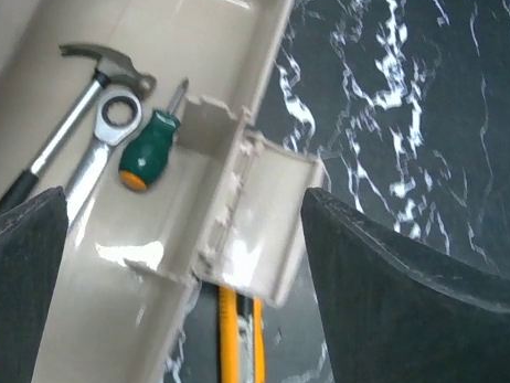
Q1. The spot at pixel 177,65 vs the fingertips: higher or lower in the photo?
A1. higher

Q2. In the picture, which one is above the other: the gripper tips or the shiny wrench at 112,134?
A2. the shiny wrench at 112,134

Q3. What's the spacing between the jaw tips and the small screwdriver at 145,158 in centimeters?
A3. 19.9cm

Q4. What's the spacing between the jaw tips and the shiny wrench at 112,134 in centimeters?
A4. 23.0cm

